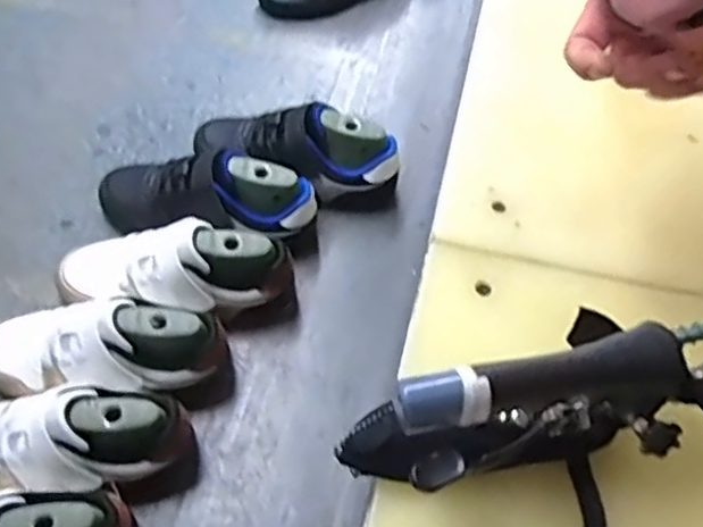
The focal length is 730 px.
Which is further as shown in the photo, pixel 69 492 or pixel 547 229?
pixel 547 229

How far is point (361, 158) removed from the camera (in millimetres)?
621

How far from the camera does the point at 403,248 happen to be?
630 mm

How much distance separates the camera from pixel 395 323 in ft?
1.95

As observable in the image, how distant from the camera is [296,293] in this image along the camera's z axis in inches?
24.35

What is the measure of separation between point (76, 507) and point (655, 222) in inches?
18.69

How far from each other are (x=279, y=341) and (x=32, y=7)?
1.598 feet

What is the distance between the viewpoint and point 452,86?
748 millimetres

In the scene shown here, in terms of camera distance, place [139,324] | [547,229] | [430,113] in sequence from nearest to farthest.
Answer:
[139,324]
[547,229]
[430,113]

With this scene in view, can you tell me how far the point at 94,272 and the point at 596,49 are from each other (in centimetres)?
40.3

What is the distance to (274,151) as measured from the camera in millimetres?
624

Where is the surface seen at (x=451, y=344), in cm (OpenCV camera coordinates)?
(7.2, 5.9, 53.0)

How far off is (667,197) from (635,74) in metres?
0.20

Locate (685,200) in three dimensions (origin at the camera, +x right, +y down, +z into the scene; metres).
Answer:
(0.272, -0.051, 0.604)

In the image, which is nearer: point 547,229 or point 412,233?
point 547,229

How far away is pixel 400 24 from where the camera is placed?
804 millimetres

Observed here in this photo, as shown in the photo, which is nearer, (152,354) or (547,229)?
(152,354)

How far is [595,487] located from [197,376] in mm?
278

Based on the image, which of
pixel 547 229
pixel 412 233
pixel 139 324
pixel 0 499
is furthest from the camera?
pixel 412 233

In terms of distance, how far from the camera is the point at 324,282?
2.020ft

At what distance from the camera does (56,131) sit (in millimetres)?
691

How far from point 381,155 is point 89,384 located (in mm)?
295

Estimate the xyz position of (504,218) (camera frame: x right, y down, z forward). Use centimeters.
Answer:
(12.2, -3.6, 58.5)
